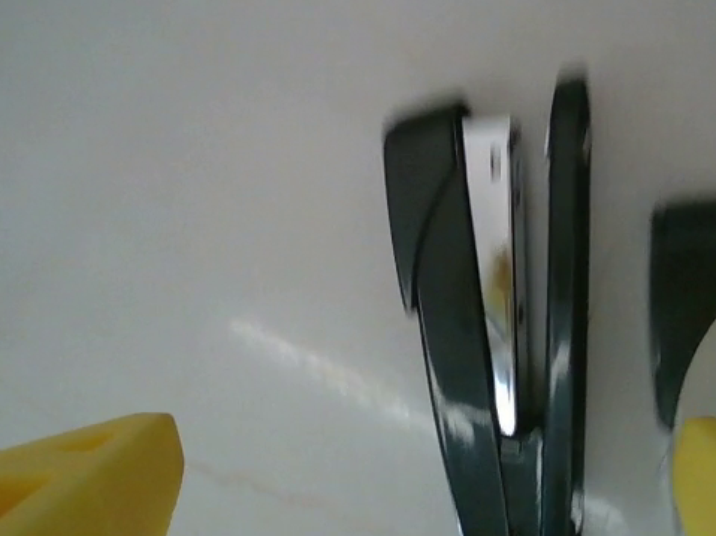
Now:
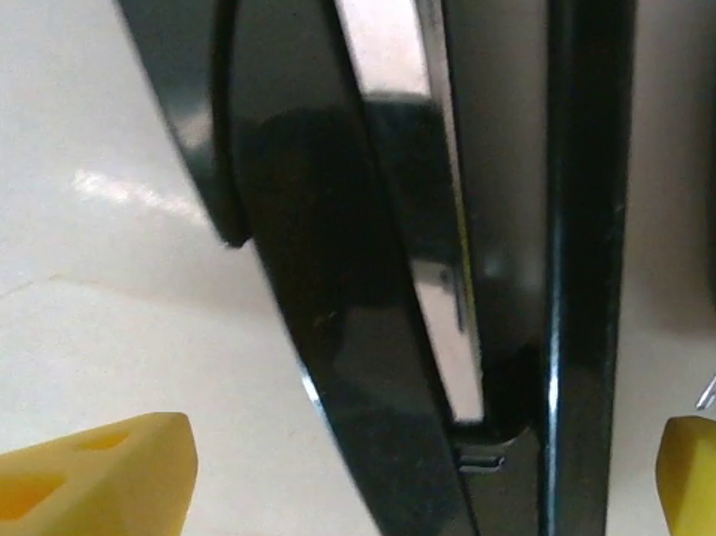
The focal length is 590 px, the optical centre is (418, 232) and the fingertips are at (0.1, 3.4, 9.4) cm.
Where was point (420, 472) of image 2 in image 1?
[479, 457]
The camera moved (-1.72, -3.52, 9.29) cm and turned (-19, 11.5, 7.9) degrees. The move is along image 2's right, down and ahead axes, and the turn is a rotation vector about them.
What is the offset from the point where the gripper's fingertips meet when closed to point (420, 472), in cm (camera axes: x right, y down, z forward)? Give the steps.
Match in image 1: (479, 457)
Lens distortion: small
With the camera's turn undone = (479, 457) rotated by (19, -11.5, -7.9) degrees = (375, 249)
Shift in y = 249 - 472 = -223 px
Pixels from centre = 249 - 232 = 17 px
Depth = (focal length * move down - pixels from centre * move ahead) / shift = (590 * (-3.52) - 17 * 9.29) / (-223) = (-2076.8 - 157.93) / (-223) = -2234.73 / (-223) = 10.0 cm
Right of the camera = (x - centre x) * depth / focal length = (420 - 418) * 10.0 / 590 = 0.0 cm
Down from the camera = (y - centre y) * depth / focal length = (472 - 232) * 10.0 / 590 = 4.1 cm
Offset = (right, down, depth) - fingertips = (0.0, 4.1, 10.0) - (0.1, 3.4, 9.4) = (-0.1, 0.7, 0.6) cm
Between the fingers? yes
